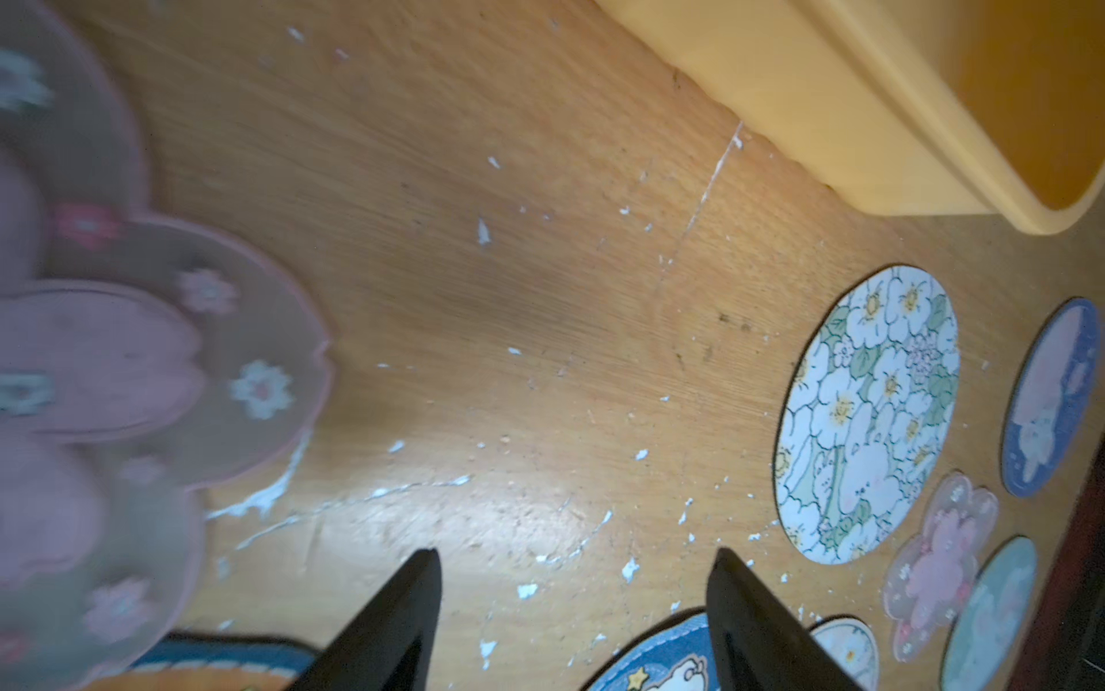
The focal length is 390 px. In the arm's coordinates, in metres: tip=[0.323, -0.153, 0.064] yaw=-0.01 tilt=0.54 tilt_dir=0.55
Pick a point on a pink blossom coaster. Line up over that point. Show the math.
Pink blossom coaster: pixel (930, 577)
Where the gripper would land: (491, 466)
Gap right in the image ≈ 0.362 m
Gap up in the image ≈ -0.172 m
Image right, in the arm's axes = (cos(yaw), sin(yaw)) = (cos(-0.01), sin(-0.01)) = (1.000, -0.010)
Image up, in the arm's axes = (-sin(yaw), cos(yaw)) = (0.010, 1.000)
Move = gap right · image right + gap up · image up = 0.362 · (1.000, -0.010) + (-0.172) · (0.010, 1.000) = (0.360, -0.176) m
Goal = tip + move = (0.323, -0.153) + (0.360, -0.176) = (0.683, -0.329) m
Distance to move = √(0.360² + (-0.176)²) = 0.401 m
Lined up to begin with (within 0.02 m)? 0.401 ≥ 0.02, so no
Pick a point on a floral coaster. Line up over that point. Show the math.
Floral coaster: pixel (876, 380)
Where the gripper would land: (491, 466)
Gap right in the image ≈ 0.238 m
Gap up in the image ≈ 0.001 m
Image right, in the arm's axes = (cos(yaw), sin(yaw)) = (cos(-0.01), sin(-0.01)) = (1.000, -0.010)
Image up, in the arm's axes = (-sin(yaw), cos(yaw)) = (0.010, 1.000)
Move = gap right · image right + gap up · image up = 0.238 · (1.000, -0.010) + 0.001 · (0.010, 1.000) = (0.238, -0.001) m
Goal = tip + move = (0.323, -0.153) + (0.238, -0.001) = (0.561, -0.154) m
Distance to move = √(0.238² + (-0.001)²) = 0.238 m
Lined up to begin with (within 0.02 m)? 0.238 ≥ 0.02, so no
